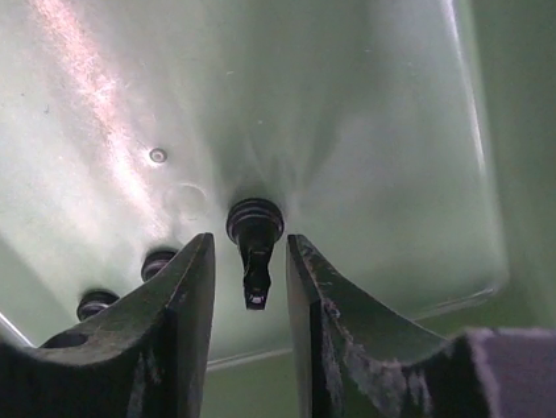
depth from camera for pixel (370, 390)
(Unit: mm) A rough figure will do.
around 54 mm
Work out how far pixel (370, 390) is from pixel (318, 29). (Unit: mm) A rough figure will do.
around 95 mm
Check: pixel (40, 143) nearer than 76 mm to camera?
no
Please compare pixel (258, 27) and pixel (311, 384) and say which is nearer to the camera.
pixel (311, 384)
